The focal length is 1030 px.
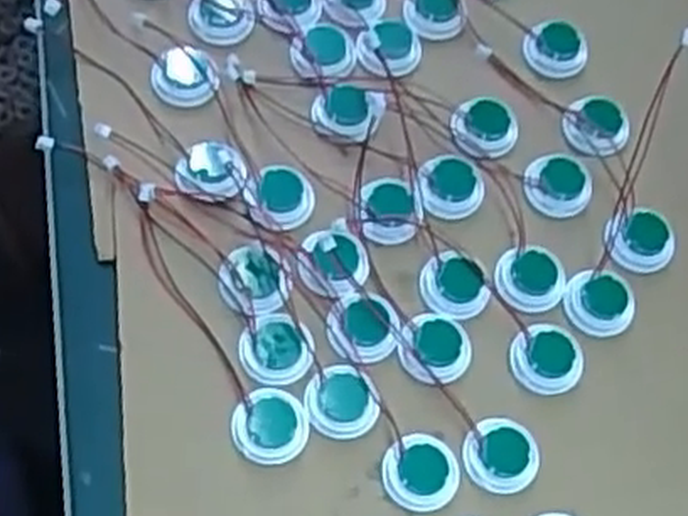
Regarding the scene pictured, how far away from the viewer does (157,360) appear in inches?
12.33

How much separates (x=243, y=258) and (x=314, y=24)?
9.7 centimetres

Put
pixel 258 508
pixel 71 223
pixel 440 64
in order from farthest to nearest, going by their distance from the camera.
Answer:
pixel 440 64 > pixel 71 223 > pixel 258 508

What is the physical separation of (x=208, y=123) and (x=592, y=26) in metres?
0.16

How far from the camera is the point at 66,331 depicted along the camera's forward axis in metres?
0.32

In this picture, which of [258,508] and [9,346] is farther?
[9,346]

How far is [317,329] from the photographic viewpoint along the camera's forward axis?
317mm

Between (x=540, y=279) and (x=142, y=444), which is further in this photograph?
(x=540, y=279)

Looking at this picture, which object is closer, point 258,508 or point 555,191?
point 258,508

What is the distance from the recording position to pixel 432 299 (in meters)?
0.33

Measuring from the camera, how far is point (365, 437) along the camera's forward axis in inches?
12.11

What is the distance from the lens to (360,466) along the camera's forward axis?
306mm

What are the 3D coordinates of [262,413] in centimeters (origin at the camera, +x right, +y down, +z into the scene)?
(-2.5, 4.7, 30.4)

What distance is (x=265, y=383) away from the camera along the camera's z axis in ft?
1.02

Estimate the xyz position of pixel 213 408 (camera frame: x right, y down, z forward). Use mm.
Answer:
(-40, 46, 307)

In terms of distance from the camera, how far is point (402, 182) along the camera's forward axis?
0.34 metres

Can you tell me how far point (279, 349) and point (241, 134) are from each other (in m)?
0.08

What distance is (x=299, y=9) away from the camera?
0.37 meters

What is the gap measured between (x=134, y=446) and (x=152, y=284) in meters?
0.05

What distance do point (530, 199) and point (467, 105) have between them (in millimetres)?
40

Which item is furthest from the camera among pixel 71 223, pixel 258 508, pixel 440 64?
pixel 440 64

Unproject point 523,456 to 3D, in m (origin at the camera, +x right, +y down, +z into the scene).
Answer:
(0.054, 0.060, 0.311)

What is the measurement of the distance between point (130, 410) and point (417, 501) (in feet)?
0.29
